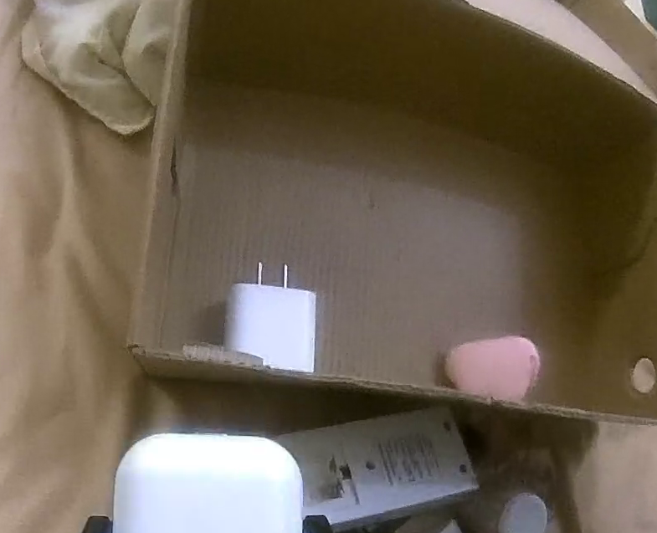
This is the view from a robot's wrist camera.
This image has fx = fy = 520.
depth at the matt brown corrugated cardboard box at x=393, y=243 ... 290 millimeters
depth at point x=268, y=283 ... 259 millimeters
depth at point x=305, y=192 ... 284 millimeters
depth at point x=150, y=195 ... 153 millimeters
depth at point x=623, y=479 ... 282 millimeters
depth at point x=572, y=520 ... 254 millimeters
